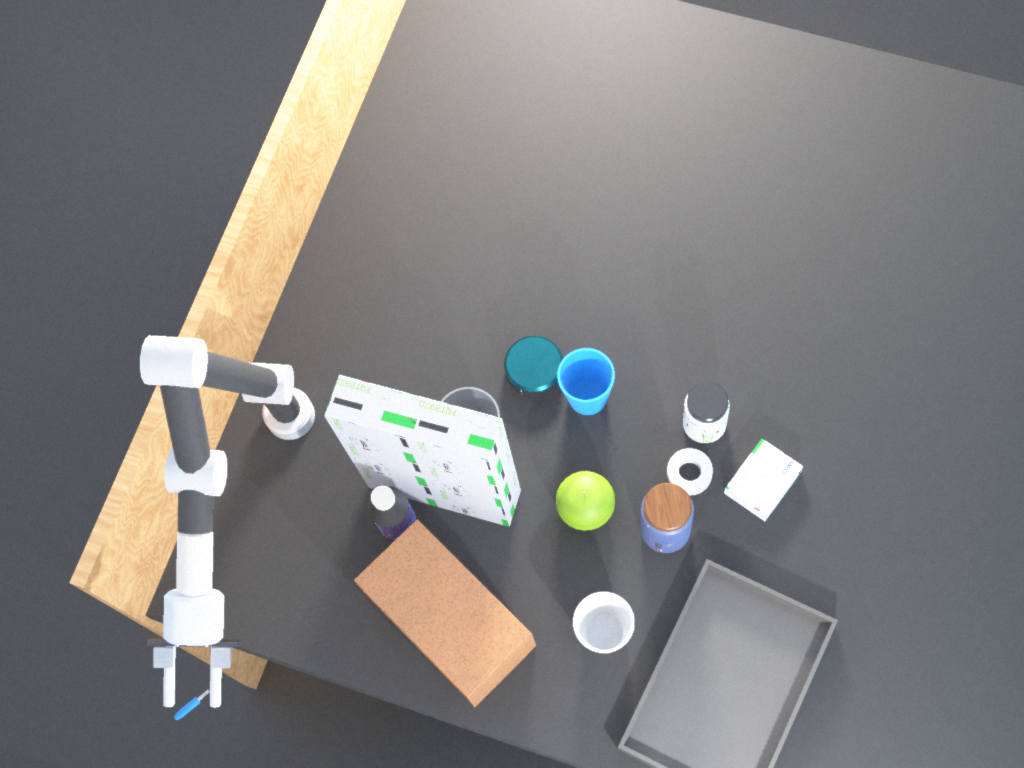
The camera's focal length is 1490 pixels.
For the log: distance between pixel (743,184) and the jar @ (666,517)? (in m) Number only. 0.57
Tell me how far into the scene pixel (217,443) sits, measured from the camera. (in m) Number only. 2.14
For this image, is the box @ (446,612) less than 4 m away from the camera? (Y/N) Y.
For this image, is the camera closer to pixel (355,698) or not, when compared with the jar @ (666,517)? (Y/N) N.
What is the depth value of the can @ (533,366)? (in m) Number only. 2.11
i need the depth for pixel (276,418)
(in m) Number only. 2.09
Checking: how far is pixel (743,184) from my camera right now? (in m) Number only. 2.22
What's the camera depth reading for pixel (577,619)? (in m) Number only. 1.95
